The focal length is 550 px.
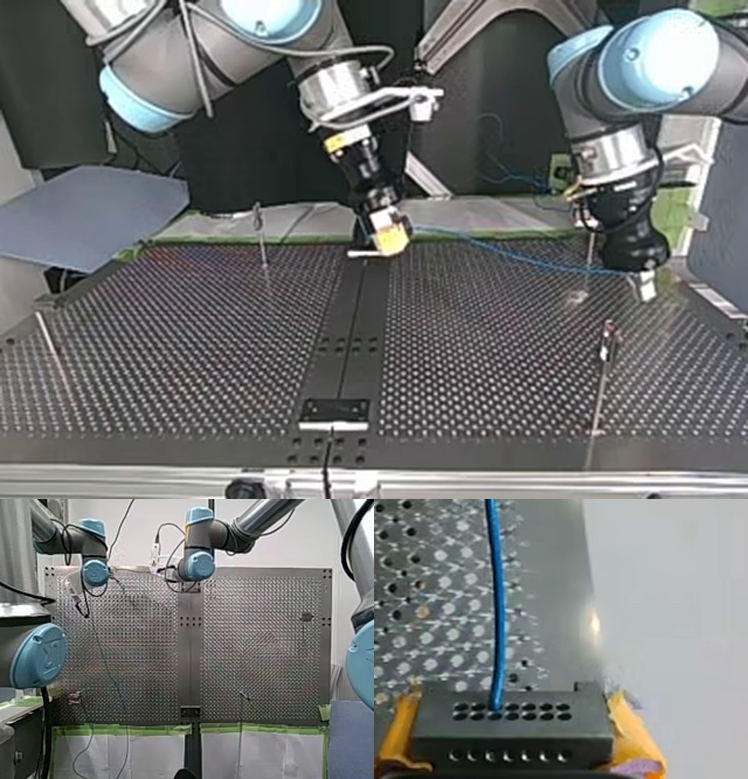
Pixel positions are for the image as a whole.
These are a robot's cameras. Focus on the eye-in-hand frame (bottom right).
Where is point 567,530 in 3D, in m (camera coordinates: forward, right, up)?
(0.421, 0.005, 0.082)

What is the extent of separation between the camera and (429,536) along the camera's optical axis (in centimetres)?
40.0

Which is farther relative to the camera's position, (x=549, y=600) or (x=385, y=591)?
(x=549, y=600)

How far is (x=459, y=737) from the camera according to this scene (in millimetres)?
106

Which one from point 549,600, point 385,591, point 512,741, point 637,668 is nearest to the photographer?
point 512,741

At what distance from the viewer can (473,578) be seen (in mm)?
408

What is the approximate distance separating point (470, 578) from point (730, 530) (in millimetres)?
218

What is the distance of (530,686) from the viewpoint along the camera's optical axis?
16.57 inches

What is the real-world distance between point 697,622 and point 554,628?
0.124 metres

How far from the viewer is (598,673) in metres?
0.431

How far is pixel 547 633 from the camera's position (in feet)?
1.384

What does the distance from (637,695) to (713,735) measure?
0.077 m

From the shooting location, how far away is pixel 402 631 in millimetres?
399

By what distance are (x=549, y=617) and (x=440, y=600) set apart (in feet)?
0.272

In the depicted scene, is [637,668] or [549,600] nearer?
[549,600]

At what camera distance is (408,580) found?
0.398 metres

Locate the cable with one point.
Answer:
(495,567)

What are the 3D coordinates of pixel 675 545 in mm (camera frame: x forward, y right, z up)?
(459, 92, 75)
